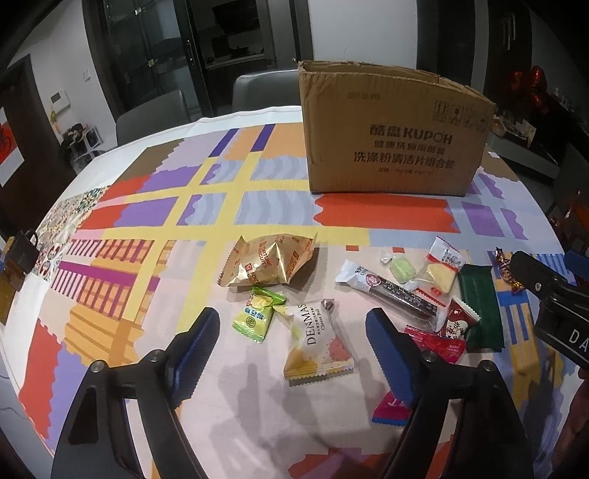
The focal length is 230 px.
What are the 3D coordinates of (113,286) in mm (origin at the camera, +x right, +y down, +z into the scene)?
(-237, 47, 230)

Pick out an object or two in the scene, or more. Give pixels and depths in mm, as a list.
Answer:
- open cardboard box [390,133]: 201 mm
- gold bag [269,265]: 188 mm
- yellow cracker packet [438,276]: 184 mm
- long black-and-white bar [390,291]: 175 mm
- pale green candy [401,269]: 196 mm
- green packet [256,317]: 184 mm

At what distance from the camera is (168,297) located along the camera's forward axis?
8.42 inches

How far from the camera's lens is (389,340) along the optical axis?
8.2 centimetres

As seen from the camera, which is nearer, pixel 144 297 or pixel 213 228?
pixel 144 297

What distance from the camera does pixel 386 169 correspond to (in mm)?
241

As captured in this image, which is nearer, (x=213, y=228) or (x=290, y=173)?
(x=213, y=228)

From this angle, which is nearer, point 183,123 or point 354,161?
point 354,161

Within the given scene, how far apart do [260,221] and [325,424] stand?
221 millimetres

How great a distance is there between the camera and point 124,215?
32.0cm

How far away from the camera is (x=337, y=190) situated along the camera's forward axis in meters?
0.28

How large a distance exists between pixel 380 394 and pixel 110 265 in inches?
14.24

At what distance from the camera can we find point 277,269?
0.19 metres

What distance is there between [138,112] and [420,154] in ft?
3.19

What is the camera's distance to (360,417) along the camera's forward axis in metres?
0.13

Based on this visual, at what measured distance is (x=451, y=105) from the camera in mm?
158

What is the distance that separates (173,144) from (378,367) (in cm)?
62.7

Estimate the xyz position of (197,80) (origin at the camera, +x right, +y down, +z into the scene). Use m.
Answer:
(-0.636, -1.140, 1.107)
